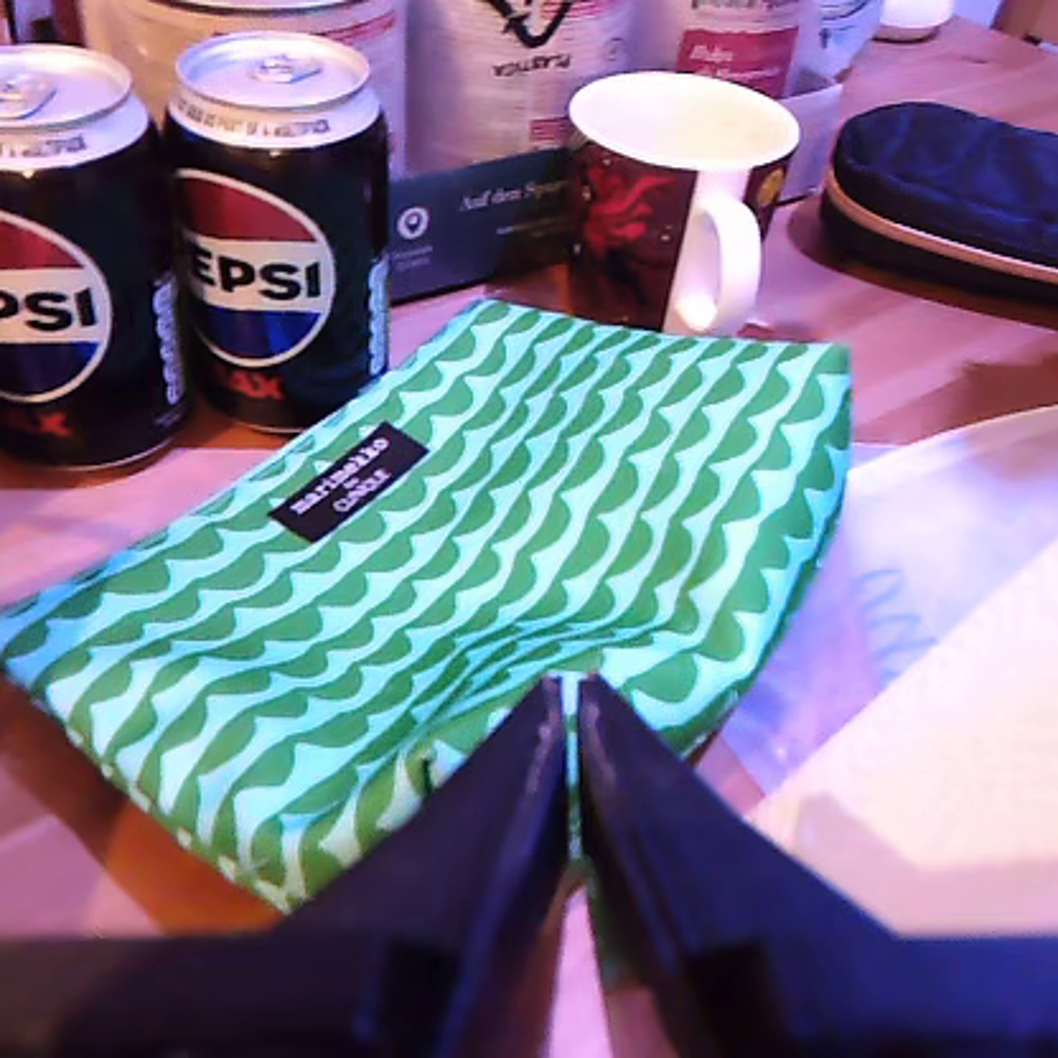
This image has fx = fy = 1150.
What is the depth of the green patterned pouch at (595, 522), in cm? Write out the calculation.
True size: about 22.1 cm
Edge pixels: (144, 809), (848, 362)
Size in the image = sqrt((848 - 144)^2 + (809 - 362)^2) = 834 px
Depth = focal length * true size / size in the image = 1150 * 22.1 / 834 = 30.5 cm
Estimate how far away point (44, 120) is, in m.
0.294
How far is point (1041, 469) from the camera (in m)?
0.394
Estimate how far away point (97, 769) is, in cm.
25.4
